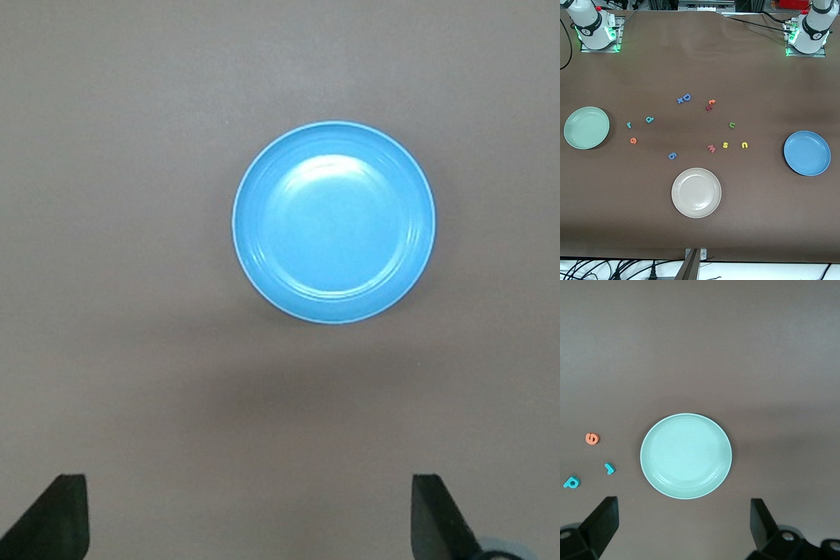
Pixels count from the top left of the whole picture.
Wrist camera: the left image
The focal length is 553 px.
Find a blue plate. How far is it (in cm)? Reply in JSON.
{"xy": [334, 220], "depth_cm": 55.4}
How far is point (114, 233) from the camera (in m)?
0.567
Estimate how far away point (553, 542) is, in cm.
61.8
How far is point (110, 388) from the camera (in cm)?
59.6
